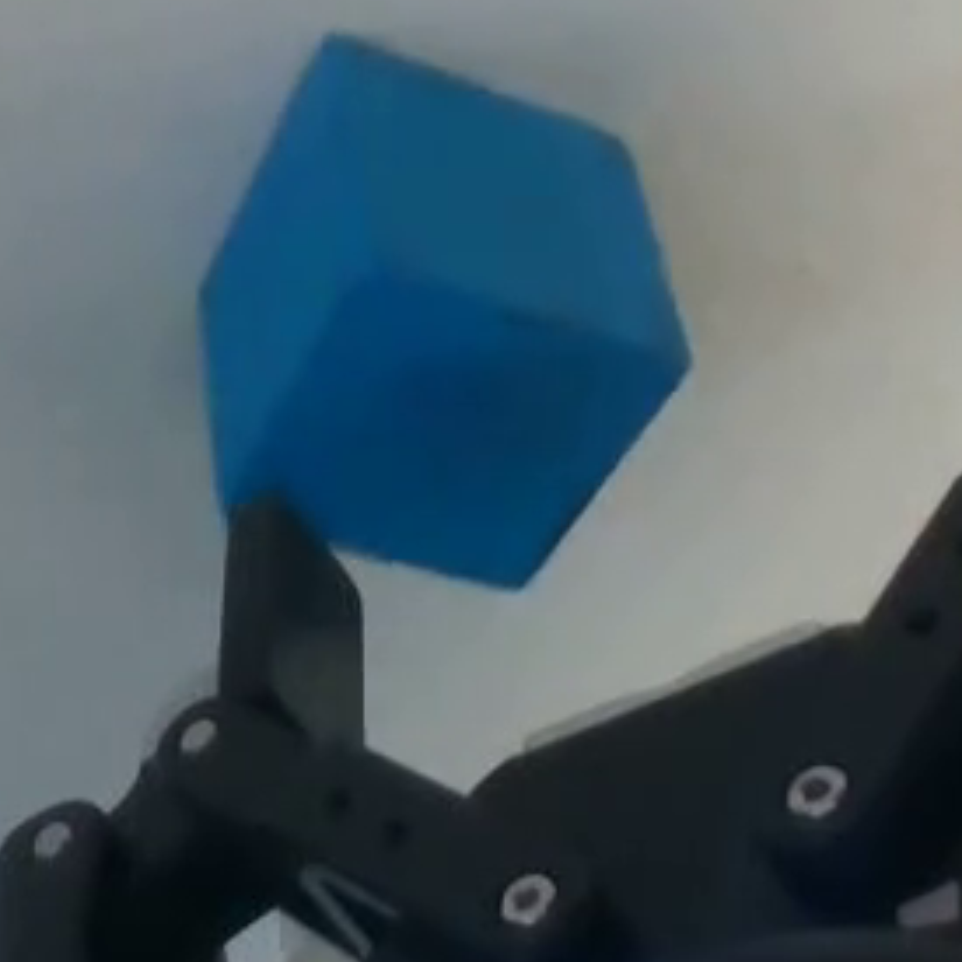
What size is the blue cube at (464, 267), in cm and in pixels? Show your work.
Actual size ≈ 6.7 cm
Edge pixels: (360, 554), (526, 101)
Size in the image = sqrt((526 - 360)^2 + (554 - 101)^2) = 482 px
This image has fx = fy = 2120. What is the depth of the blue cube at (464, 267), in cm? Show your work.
Distance = focal length * actual size / size in the image = 2120 * 6.7 / 482 = 29.5 cm
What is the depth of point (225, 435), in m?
0.292
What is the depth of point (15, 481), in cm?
35.4
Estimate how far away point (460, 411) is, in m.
0.280
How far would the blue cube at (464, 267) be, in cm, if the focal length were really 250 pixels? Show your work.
Distance = focal length * actual size / size in the image = 250 * 6.7 / 482 = 3.5 cm
